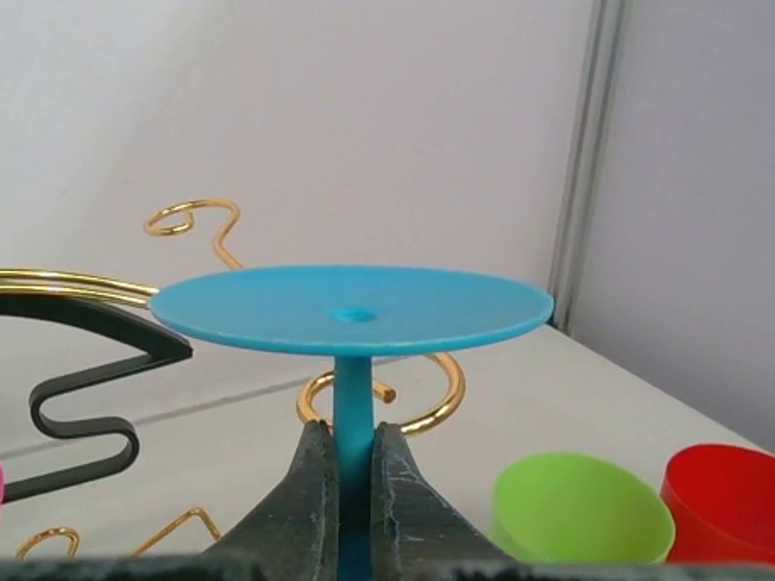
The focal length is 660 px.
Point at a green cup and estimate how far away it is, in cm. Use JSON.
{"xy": [564, 507], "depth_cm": 34.5}
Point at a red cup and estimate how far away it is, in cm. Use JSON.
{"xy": [745, 507], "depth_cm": 34.8}
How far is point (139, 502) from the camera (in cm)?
55.5
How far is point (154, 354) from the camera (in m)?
0.254
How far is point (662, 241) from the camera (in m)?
0.750
